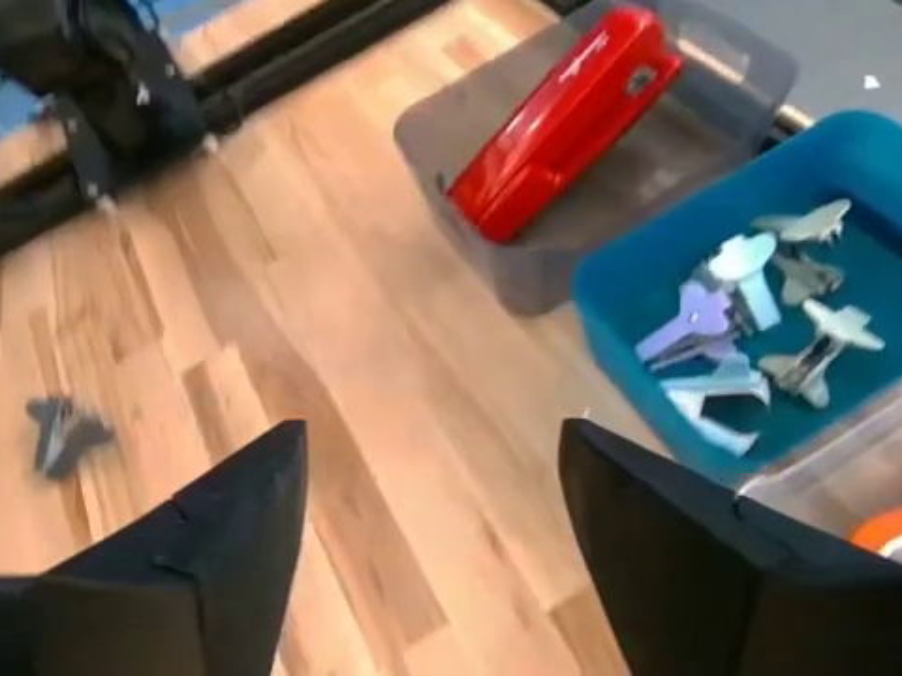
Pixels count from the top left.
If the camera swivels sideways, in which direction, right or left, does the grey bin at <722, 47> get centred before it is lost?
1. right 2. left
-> 1. right
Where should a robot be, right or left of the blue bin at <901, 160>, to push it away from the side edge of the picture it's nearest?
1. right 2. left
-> 1. right
